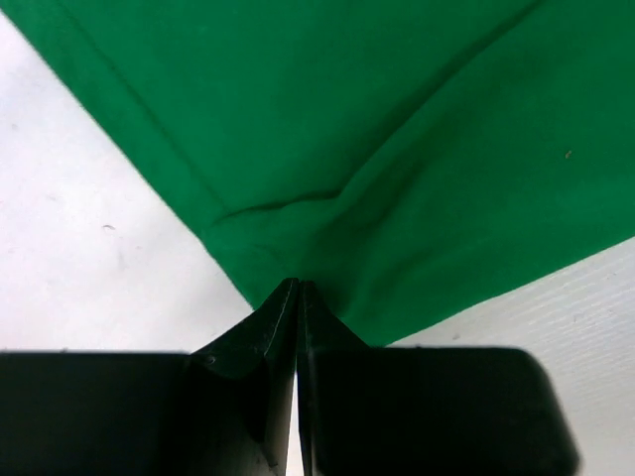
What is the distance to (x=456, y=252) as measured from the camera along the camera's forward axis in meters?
0.140

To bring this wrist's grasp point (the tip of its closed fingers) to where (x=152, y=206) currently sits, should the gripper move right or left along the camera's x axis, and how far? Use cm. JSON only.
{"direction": "left", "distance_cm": 6.2}

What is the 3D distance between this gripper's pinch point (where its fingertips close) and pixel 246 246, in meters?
0.027

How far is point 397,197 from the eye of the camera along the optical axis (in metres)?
0.138

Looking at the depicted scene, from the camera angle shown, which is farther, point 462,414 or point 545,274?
point 545,274

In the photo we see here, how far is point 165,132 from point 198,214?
3.4cm

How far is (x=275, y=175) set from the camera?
14.2cm

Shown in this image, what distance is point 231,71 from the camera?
131mm

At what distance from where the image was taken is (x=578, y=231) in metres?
0.130

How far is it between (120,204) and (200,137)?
51mm

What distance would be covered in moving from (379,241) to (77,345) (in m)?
0.175

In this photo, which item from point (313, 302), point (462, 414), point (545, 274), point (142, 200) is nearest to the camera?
point (462, 414)

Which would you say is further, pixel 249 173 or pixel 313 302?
pixel 249 173

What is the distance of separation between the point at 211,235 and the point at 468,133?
103mm

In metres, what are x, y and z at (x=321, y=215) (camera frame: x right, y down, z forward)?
(0.003, -0.011, 0.145)

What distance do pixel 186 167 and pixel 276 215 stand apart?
0.039 metres

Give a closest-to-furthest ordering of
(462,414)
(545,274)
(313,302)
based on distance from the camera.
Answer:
(462,414) < (313,302) < (545,274)

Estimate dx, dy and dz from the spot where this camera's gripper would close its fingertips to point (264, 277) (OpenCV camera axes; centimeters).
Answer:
(-1.5, -0.3, 1.3)

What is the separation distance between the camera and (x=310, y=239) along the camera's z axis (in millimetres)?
149

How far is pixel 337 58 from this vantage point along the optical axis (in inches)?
4.77

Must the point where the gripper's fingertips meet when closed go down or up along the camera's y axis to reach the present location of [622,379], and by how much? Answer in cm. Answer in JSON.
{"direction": "down", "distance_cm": 3.7}

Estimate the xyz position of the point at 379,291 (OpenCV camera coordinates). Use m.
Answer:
(0.026, 0.018, 0.152)

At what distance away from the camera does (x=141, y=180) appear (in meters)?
0.157

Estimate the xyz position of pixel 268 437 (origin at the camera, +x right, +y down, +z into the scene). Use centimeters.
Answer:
(-0.7, 3.2, 6.3)

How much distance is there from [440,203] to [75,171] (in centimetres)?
14.7

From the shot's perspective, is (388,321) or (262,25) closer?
(262,25)

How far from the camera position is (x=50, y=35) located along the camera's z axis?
13.8 cm
